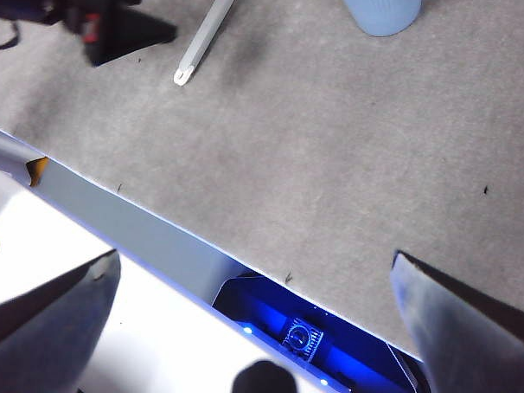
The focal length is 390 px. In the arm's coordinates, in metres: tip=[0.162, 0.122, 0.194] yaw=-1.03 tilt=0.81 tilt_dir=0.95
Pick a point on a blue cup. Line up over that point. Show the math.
Blue cup: pixel (383, 3)
Spot straight below the gripper: (350, 300)
Gap right in the picture ≈ 0.050 m
Gap up in the picture ≈ 0.206 m
Picture right, in the arm's axes = (cos(yaw), sin(yaw)) = (cos(-1.03), sin(-1.03)) = (0.515, -0.857)
Picture up, in the arm's axes = (-sin(yaw), cos(yaw)) = (0.857, 0.515)
Move = gap right × picture right + gap up × picture up = 0.050 × (0.515, -0.857) + 0.206 × (0.857, 0.515) = (0.202, 0.063) m
Target = tip + move = (0.162, 0.122) + (0.202, 0.063) = (0.364, 0.185) m
Distance to move = √(0.202² + 0.063²) = 0.212 m
Lined up before moving (within 0.02 m)? 0.212 ≥ 0.02, so no
